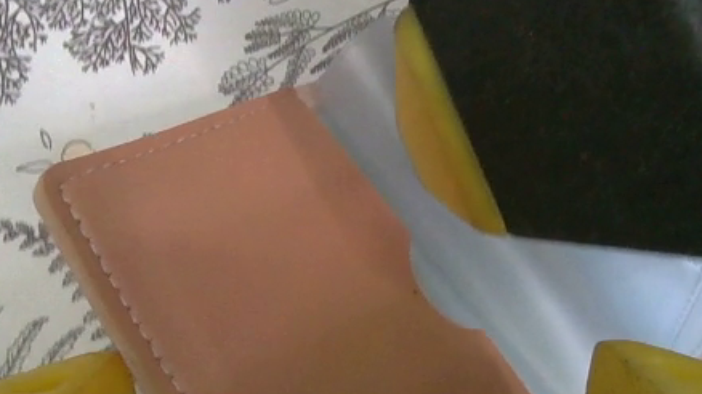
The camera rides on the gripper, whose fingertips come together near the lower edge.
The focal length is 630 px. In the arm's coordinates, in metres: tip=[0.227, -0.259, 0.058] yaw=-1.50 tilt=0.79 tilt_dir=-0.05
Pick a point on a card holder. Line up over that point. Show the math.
Card holder: at (297, 325)
Where the gripper would land: (352, 376)
Error right in the image ≈ -0.009 m
Error up in the image ≈ 0.009 m
Image right, in the arm's axes = (cos(yaw), sin(yaw)) = (cos(-1.50), sin(-1.50)) = (0.071, -0.997)
Image up, in the arm's axes = (-sin(yaw), cos(yaw)) = (0.997, 0.071)
Move = error right · image right + error up · image up = -0.009 · (0.071, -0.997) + 0.009 · (0.997, 0.071) = (0.008, 0.010) m
Target = tip + move = (0.227, -0.259) + (0.008, 0.010) = (0.235, -0.249) m
Length of the move = √(0.008² + 0.010²) = 0.013 m
Lined up before the move (within 0.02 m)? 0.013 < 0.02, so yes
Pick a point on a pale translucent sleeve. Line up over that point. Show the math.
Pale translucent sleeve: at (553, 293)
Where the gripper would land: (352, 376)
Error right in the image ≈ 0.042 m
Error up in the image ≈ 0.014 m
Image right, in the arm's axes = (cos(yaw), sin(yaw)) = (cos(-1.50), sin(-1.50)) = (0.071, -0.997)
Image up, in the arm's axes = (-sin(yaw), cos(yaw)) = (0.997, 0.071)
Move = error right · image right + error up · image up = 0.042 · (0.071, -0.997) + 0.014 · (0.997, 0.071) = (0.017, -0.041) m
Target = tip + move = (0.227, -0.259) + (0.017, -0.041) = (0.244, -0.300) m
Length of the move = √(0.017² + (-0.041)²) = 0.044 m
Lined up before the move (within 0.02 m)? 0.044 ≥ 0.02, so no
